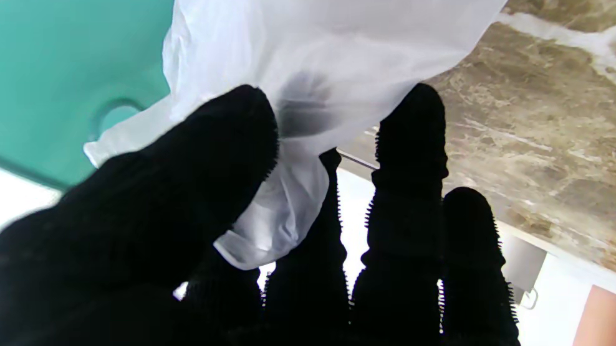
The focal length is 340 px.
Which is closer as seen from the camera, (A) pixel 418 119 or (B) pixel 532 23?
(A) pixel 418 119

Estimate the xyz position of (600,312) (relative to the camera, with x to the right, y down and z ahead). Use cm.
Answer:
(31.1, 15.0, 37.1)

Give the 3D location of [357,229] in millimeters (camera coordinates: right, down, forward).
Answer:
(68, 77, 471)

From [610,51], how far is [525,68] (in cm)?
3.3

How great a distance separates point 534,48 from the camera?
0.491ft

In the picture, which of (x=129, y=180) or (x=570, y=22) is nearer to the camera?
(x=129, y=180)

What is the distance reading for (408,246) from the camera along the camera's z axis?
4.20 inches

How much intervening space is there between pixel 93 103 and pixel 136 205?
0.436 feet

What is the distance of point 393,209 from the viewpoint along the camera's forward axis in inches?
4.43

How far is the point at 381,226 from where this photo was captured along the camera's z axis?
111 mm

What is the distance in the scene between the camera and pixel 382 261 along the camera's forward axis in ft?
0.349

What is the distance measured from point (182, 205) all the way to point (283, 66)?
2.32 inches

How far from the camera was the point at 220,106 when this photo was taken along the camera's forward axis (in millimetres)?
80

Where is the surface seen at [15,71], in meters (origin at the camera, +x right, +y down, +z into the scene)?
(-0.130, -0.045, 0.144)

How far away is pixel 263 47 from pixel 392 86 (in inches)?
1.65

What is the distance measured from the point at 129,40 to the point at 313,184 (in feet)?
0.411

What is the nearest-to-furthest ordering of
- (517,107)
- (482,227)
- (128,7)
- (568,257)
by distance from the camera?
(482,227)
(128,7)
(517,107)
(568,257)

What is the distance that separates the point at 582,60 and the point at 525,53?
2.1cm

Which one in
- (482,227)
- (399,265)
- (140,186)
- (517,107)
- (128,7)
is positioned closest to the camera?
(140,186)

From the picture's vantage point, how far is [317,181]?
0.382ft

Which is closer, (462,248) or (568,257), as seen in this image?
(462,248)

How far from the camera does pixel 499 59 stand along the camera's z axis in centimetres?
16.5

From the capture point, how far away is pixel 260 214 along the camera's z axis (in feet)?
0.368
